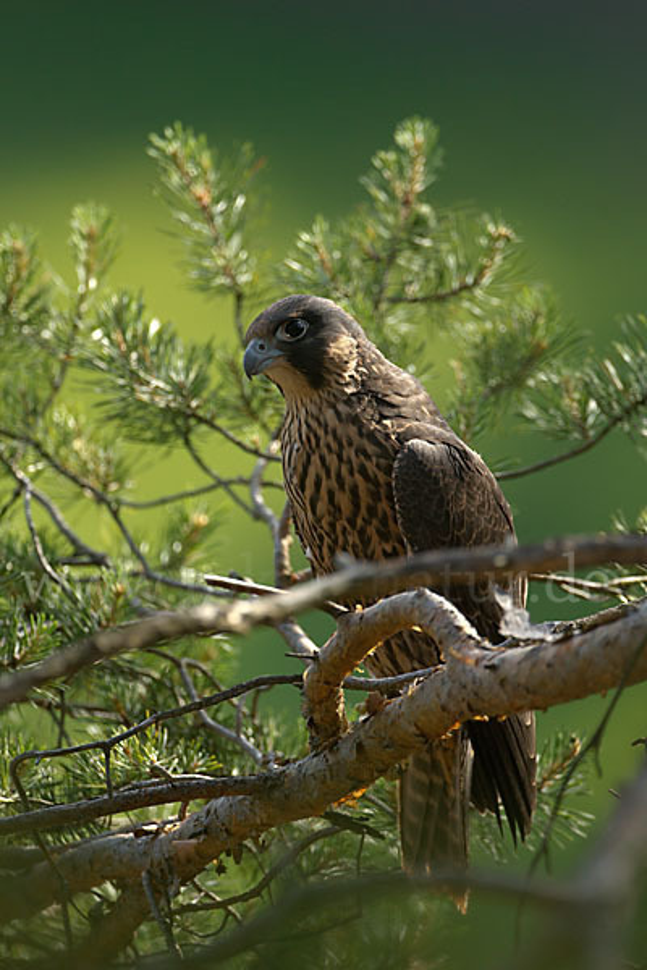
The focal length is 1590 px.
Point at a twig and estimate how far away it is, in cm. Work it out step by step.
Location: (159, 718)
Edge pixels: (10, 770), (298, 679)
Size in pixels = √((298 - 10)² + (770 - 679)²) = 302 px
True size ≈ 20.0 cm
Distance from the camera = focal length × true size / size in pixels = 1590 × 20.0 / 302 = 105.3 cm
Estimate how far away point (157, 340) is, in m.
1.563
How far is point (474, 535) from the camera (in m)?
1.405
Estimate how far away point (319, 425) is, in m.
1.470
